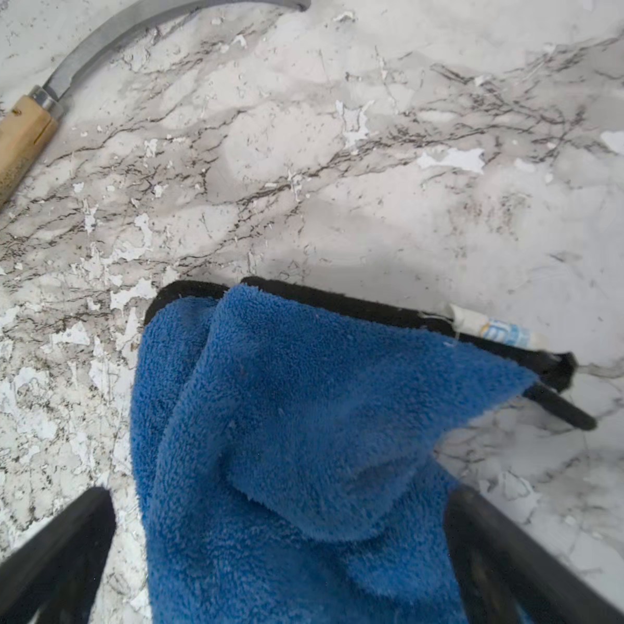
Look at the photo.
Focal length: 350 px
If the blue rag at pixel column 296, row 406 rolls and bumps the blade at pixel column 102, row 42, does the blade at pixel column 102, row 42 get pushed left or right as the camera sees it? Left.
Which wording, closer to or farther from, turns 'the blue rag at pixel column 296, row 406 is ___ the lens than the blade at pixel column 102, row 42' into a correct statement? Closer to.
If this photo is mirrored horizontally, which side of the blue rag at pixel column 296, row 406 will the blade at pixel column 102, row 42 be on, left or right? Right.
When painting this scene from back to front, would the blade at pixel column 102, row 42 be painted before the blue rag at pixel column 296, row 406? Yes.
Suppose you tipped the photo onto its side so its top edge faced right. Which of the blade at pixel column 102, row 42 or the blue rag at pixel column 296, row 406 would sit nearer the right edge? The blade.
